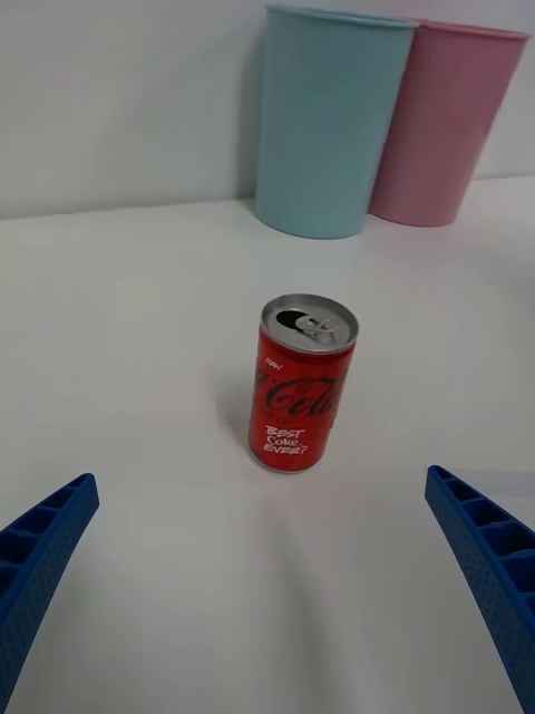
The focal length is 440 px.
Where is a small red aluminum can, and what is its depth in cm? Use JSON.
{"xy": [304, 383], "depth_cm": 22.3}
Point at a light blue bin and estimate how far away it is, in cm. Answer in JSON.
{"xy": [328, 117], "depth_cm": 46.7}
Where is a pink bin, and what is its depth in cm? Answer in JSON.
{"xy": [451, 117], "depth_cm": 52.5}
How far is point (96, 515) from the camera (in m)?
0.235
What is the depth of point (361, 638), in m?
0.197
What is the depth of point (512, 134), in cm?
76.9
